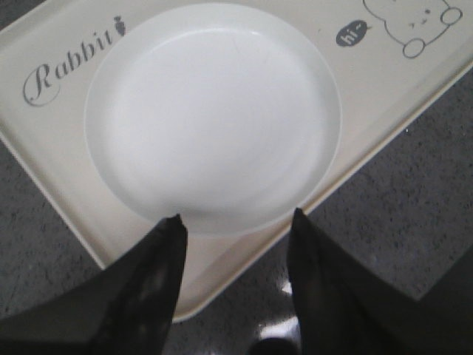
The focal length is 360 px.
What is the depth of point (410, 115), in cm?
27.6
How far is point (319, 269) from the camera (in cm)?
9.3
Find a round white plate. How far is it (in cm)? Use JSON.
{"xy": [212, 106], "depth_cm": 27.7}
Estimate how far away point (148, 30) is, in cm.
27.9
